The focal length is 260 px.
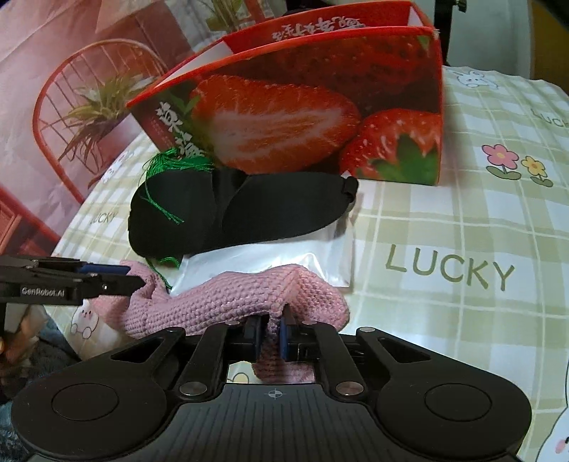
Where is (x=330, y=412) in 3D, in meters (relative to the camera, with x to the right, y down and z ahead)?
(0.012, 0.036, 0.049)

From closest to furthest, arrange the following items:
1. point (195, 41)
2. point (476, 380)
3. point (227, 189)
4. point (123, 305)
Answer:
point (476, 380) → point (123, 305) → point (227, 189) → point (195, 41)

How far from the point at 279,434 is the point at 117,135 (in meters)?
0.765

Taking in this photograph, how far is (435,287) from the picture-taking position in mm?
144

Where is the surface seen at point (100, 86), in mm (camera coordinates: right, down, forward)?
(-446, -420, 482)

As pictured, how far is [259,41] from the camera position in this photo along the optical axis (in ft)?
1.062

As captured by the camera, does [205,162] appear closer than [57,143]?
Yes

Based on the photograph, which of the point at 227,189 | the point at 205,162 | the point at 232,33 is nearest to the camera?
the point at 227,189

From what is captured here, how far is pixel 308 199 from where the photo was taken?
8.07 inches

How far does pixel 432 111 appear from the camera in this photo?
13.4 centimetres

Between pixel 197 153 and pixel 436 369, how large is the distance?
28.9 cm

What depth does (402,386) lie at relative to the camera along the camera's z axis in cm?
5.2

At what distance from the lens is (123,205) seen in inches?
14.76

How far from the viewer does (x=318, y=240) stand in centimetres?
18.7

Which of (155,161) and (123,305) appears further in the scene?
(155,161)

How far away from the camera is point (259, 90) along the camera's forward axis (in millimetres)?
177

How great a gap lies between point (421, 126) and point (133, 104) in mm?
282

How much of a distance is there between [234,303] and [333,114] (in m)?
0.147

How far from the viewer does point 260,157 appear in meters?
0.245

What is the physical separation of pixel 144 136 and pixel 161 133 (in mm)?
352

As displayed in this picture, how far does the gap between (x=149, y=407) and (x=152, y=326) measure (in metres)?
0.120

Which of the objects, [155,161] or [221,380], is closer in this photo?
[221,380]

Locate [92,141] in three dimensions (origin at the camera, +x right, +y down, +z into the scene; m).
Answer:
(-0.470, -0.280, 0.534)
